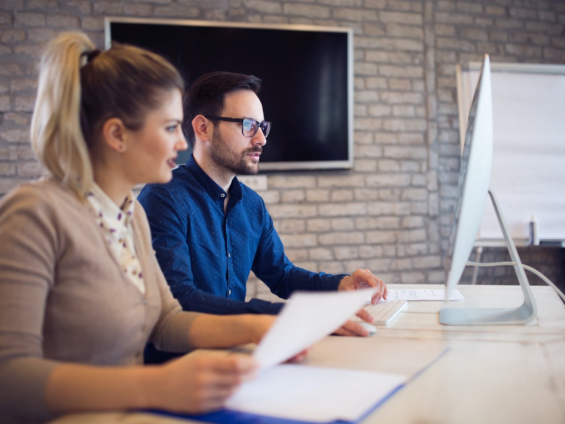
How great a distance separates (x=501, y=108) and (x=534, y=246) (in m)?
0.98

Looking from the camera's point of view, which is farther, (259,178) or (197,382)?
(259,178)

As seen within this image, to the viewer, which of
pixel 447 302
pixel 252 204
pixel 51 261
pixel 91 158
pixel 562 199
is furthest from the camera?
pixel 562 199

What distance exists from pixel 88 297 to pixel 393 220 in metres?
2.71

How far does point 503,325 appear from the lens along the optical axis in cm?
110

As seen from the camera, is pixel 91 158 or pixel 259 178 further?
pixel 259 178

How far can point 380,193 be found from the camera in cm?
330

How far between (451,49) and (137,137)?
3.03 meters

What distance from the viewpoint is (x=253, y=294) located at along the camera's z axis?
314cm

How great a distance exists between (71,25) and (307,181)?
5.58 feet

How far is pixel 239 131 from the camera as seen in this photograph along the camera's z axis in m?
1.71

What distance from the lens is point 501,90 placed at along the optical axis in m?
3.18

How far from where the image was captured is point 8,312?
694 mm

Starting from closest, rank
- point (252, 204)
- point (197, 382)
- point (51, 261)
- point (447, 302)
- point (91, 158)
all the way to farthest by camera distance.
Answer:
point (197, 382) < point (51, 261) < point (91, 158) < point (447, 302) < point (252, 204)

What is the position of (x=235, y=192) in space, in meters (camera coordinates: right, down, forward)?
(-0.16, -0.07, 1.69)

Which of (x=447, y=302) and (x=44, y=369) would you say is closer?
(x=44, y=369)

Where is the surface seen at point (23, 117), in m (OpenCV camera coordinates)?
(-1.52, -0.55, 2.94)

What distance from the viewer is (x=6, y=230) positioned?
737mm

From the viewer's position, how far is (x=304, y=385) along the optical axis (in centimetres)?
72

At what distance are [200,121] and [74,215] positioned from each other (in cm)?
97

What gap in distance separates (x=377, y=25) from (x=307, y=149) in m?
0.98

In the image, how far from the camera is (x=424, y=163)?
3360 millimetres

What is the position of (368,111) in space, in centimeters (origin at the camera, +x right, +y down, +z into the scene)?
(58, -67, 329)
